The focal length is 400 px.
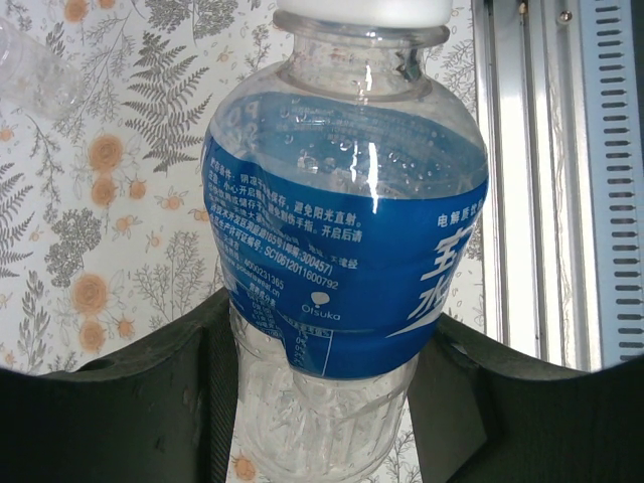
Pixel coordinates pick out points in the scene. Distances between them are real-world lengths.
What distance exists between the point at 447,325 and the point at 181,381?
64mm

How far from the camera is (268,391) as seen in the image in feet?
0.375

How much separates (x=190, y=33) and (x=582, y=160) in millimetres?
396

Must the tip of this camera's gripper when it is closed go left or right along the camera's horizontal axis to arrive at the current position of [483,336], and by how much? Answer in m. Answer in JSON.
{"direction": "right", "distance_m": 0.038}

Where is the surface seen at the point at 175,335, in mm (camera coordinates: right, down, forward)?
(-35, 23, 95)

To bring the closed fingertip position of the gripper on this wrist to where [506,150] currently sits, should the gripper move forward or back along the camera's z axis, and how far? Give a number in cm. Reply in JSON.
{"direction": "forward", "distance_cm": 19.5}

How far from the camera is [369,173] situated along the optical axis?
0.066 metres

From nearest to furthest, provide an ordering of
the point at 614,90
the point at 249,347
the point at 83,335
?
the point at 249,347 → the point at 614,90 → the point at 83,335

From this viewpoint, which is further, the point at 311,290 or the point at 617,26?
the point at 617,26

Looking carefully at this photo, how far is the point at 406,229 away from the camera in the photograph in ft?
0.215

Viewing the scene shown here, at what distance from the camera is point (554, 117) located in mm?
341

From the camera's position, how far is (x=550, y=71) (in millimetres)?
345

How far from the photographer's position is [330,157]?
0.068m

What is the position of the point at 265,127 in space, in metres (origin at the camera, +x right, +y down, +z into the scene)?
(-0.010, -0.022, 0.074)

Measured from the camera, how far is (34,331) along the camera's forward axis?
40.4 centimetres

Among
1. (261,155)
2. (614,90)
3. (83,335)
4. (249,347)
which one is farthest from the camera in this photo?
(83,335)

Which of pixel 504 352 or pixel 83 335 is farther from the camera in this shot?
pixel 83 335

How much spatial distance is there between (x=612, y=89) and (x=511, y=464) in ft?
1.282

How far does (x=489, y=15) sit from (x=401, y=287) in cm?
38.9

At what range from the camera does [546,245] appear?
331 millimetres

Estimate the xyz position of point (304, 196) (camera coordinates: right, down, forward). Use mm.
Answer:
(-2, -7, 65)

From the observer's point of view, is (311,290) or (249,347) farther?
(249,347)

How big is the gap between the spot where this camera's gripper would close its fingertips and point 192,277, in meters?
0.262

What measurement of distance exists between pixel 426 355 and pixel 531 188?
296mm

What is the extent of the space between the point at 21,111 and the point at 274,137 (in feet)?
1.645

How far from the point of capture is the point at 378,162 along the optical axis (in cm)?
6.8

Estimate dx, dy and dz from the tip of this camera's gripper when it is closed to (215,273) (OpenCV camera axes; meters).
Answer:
(-0.099, 0.011, 0.228)
